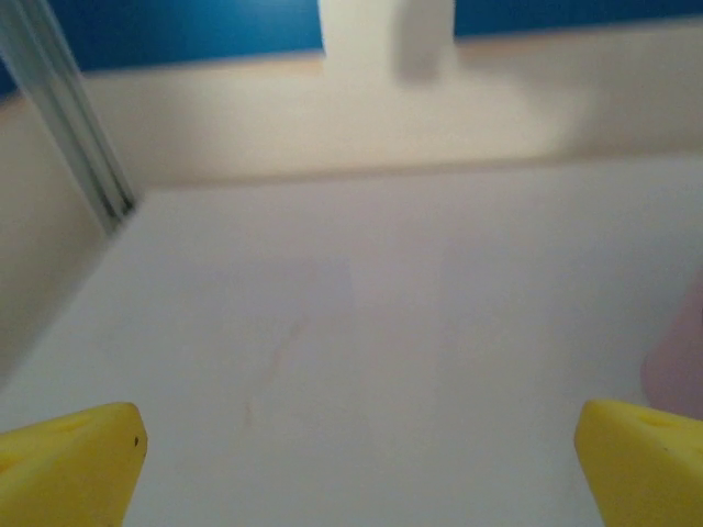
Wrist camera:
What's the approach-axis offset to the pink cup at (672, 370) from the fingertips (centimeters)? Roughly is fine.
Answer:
11 centimeters
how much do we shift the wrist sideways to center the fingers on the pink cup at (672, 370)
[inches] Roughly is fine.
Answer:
right by 6 inches
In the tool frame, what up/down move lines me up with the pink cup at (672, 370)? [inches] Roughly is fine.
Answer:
down by 3 inches
